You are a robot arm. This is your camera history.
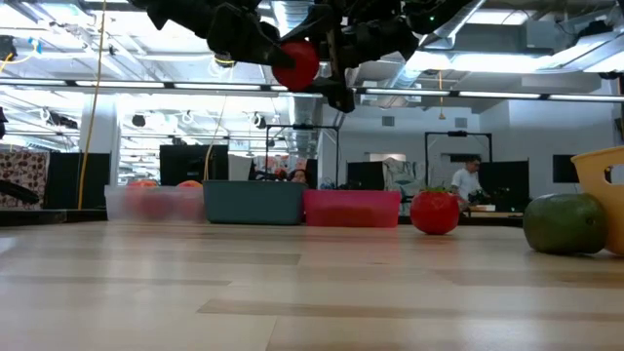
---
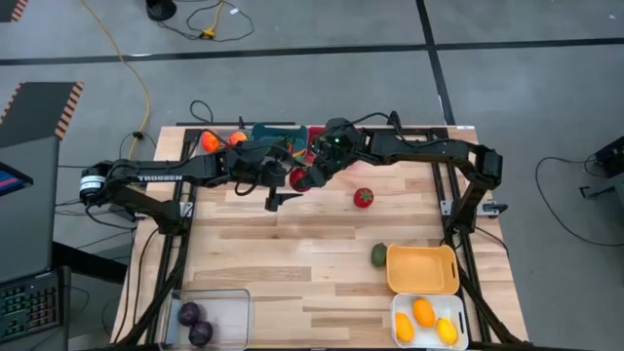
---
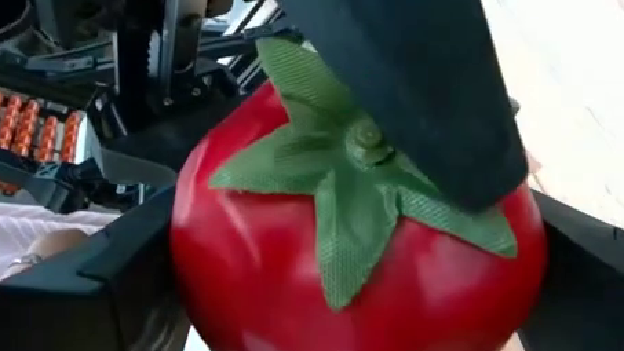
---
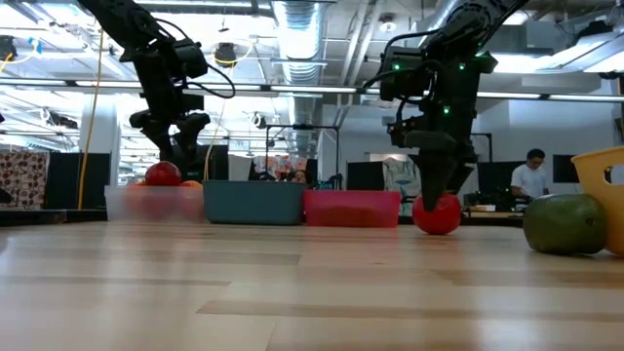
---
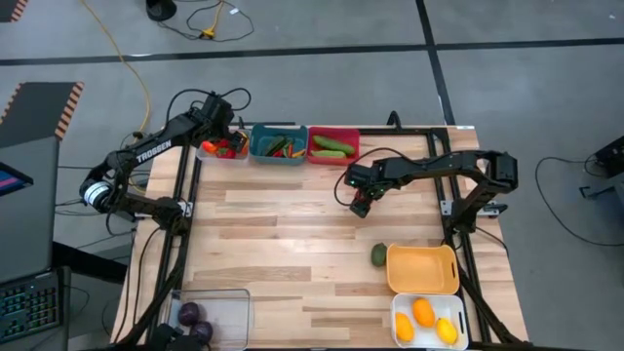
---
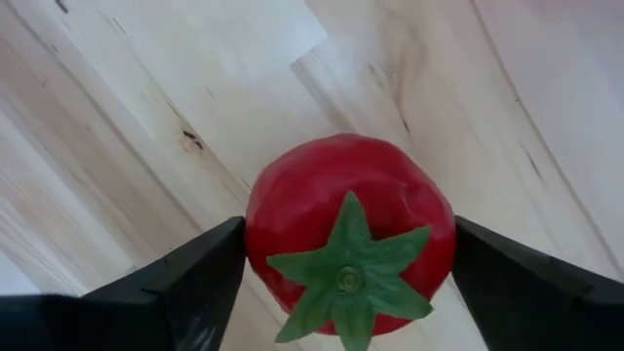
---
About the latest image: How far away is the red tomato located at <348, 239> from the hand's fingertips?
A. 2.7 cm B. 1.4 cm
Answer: A
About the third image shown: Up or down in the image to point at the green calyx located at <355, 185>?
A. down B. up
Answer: B
